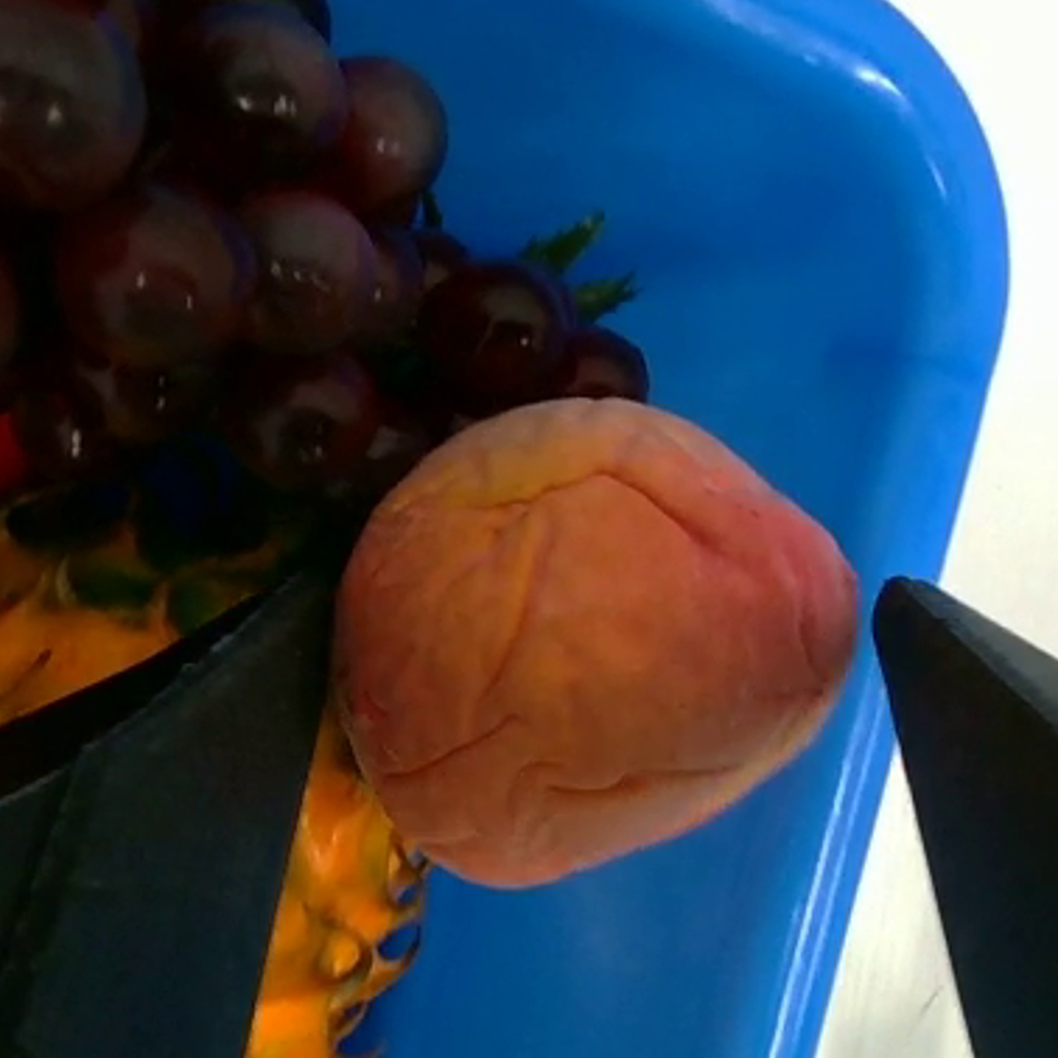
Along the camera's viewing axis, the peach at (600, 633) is 13.1 cm out.
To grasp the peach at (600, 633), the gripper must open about 6.3 cm.
